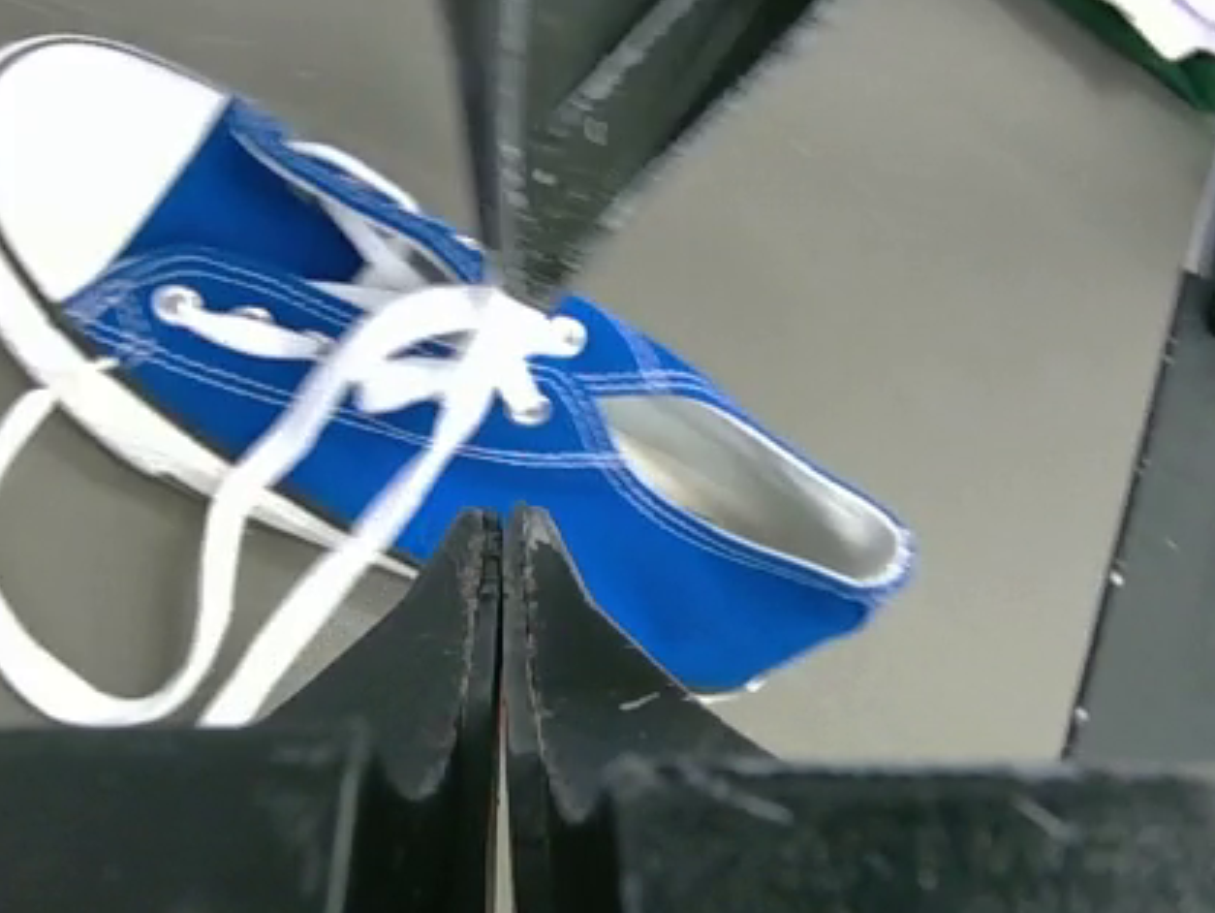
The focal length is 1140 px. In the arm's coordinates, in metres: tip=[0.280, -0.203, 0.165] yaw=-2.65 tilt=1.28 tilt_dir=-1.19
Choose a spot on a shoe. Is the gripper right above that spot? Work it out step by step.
Shoe: pixel (242, 309)
Spot straight below the gripper: (300, 688)
Offset right in the image ≈ -0.027 m
Offset up in the image ≈ 0.079 m
Image right, in the arm's axes = (cos(yaw), sin(yaw)) = (cos(-2.65), sin(-2.65)) = (-0.882, -0.472)
Image up, in the arm's axes = (-sin(yaw), cos(yaw)) = (0.472, -0.882)
Move = offset right × image right + offset up × image up = -0.027 × (-0.882, -0.472) + 0.079 × (0.472, -0.882) = (0.061, -0.057) m
New position = tip + move = (0.280, -0.203) + (0.061, -0.057) = (0.341, -0.260) m
Length of the move = √(0.061² + (-0.057)²) = 0.083 m
Lined up (within 0.02 m)? 0.083 ≥ 0.02, so no
